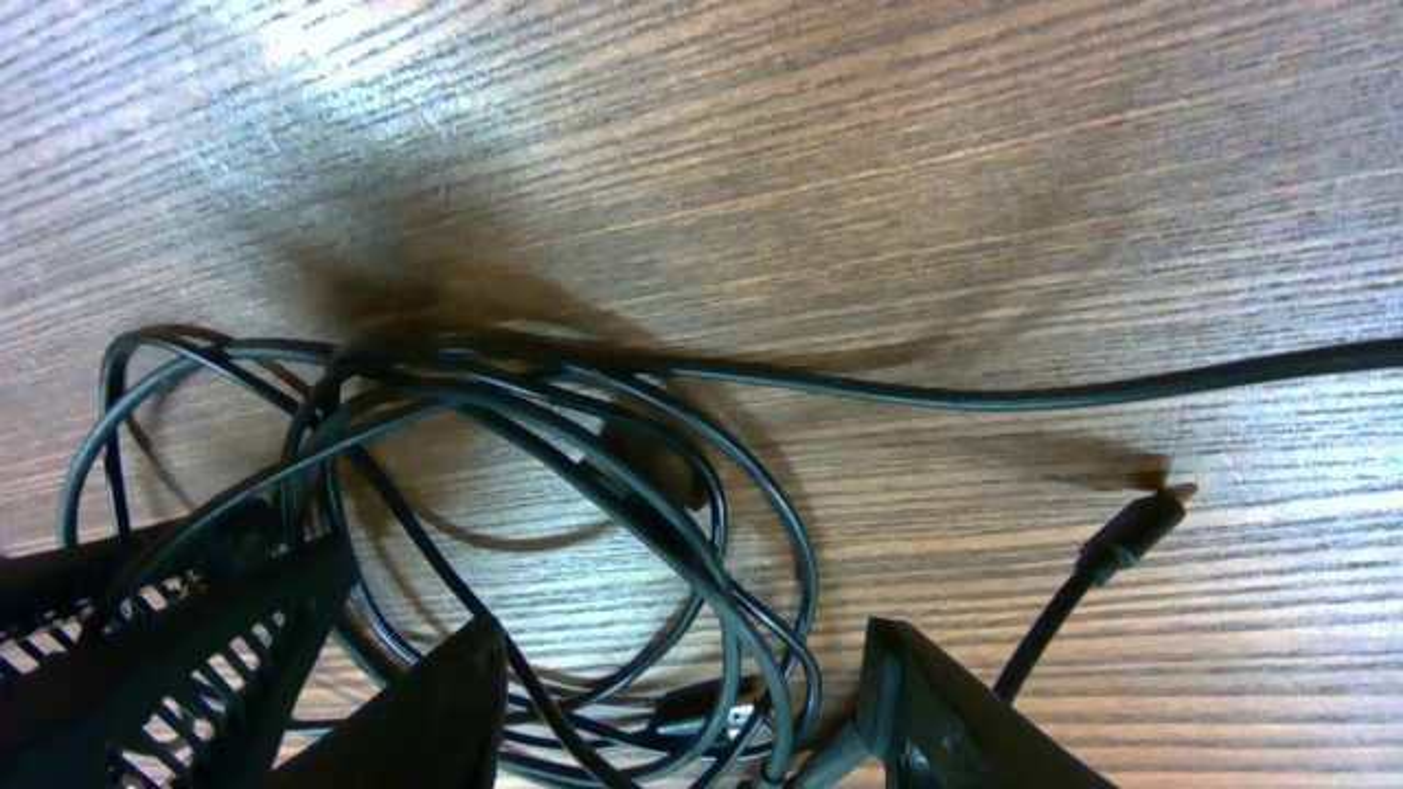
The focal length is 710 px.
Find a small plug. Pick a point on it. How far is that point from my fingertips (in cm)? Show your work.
Where the fingertips would meet: at (693, 653), depth ≈ 9.5 cm
Small plug: at (1112, 551), depth ≈ 13.1 cm
Ahead = object depth - fingertip depth = 13.1 - 9.5 = 3.6 cm
Right of the fingertips ≈ 7.8 cm
Down from the fingertips ≈ -0.5 cm
Distance = √(ahead² + right² + down²) = √(3.6² + 7.8² + (-0.5)²) = 8.6 cm
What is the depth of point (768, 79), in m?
0.115
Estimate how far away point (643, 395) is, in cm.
14.4
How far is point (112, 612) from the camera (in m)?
0.144
